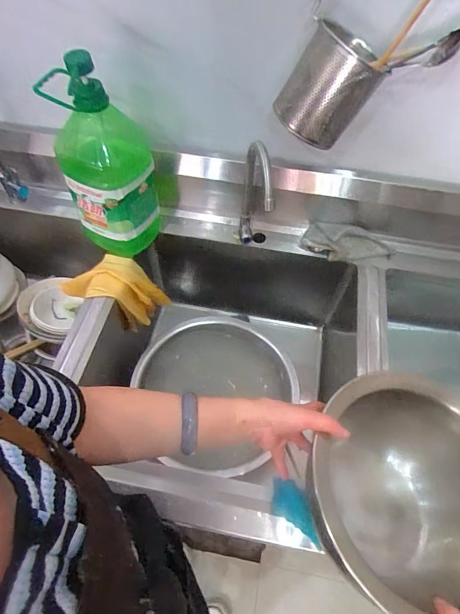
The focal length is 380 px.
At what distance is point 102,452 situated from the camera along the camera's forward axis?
1.404 ft

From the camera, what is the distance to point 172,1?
67.4cm

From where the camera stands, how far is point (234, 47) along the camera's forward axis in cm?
68.0

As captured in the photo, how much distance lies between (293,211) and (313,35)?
1.171ft

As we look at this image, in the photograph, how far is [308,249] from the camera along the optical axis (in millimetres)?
879

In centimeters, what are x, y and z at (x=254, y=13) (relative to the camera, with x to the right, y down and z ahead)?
(3.9, -46.3, 60.6)

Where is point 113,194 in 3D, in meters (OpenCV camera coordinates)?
(-0.215, -0.208, 0.710)

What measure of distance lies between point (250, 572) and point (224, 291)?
0.912 metres

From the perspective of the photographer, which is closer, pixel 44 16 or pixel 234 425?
pixel 234 425

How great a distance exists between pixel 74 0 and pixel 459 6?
25.45 inches

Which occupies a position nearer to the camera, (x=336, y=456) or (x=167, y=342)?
(x=336, y=456)

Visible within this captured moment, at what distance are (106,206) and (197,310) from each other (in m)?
0.459

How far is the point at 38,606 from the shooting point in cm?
20.7

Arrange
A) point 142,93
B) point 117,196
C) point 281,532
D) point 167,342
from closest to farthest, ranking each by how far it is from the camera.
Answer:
point 281,532 → point 117,196 → point 142,93 → point 167,342

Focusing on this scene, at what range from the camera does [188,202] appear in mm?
942

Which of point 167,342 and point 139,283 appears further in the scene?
point 167,342

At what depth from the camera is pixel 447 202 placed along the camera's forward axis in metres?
0.818

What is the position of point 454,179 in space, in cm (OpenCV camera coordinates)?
(48.0, -27.3, 82.0)

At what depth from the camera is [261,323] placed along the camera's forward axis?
1124 mm

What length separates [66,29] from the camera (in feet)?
2.385

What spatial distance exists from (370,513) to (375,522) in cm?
1.3

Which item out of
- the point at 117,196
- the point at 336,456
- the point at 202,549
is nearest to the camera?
the point at 336,456

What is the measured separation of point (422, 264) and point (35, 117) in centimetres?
94.8
